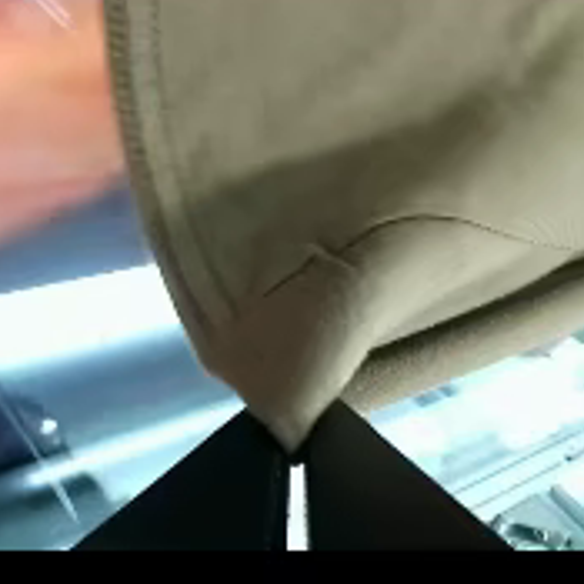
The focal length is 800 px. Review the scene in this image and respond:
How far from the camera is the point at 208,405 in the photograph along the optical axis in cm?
30.4

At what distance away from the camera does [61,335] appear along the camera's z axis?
0.24 m

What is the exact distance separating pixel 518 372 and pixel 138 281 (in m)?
0.25

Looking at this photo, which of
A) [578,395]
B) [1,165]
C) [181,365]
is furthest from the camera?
[578,395]

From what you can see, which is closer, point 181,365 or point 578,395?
point 181,365

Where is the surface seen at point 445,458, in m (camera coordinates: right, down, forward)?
(0.085, 0.093, 0.446)

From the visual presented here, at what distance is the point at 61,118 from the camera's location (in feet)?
0.65

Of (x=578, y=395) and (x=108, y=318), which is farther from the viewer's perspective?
(x=578, y=395)

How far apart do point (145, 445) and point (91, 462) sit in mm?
20

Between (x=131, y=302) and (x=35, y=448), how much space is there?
0.211 ft

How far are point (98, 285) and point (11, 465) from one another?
0.251 feet

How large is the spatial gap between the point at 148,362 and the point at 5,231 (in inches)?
3.04

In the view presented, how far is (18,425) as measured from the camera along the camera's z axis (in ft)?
0.85

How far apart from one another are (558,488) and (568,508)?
0.051 feet

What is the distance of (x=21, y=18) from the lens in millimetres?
178

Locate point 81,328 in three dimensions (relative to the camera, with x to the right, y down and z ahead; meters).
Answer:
(-0.065, 0.011, 0.247)

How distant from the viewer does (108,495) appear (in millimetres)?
306

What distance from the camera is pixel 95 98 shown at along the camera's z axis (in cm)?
19.9

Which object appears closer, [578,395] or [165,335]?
[165,335]

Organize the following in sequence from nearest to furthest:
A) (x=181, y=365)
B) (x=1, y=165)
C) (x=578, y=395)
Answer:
(x=1, y=165)
(x=181, y=365)
(x=578, y=395)

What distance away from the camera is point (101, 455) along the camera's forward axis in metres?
0.29

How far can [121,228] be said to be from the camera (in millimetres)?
230

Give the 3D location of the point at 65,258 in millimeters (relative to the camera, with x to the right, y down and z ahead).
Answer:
(-64, -9, 226)
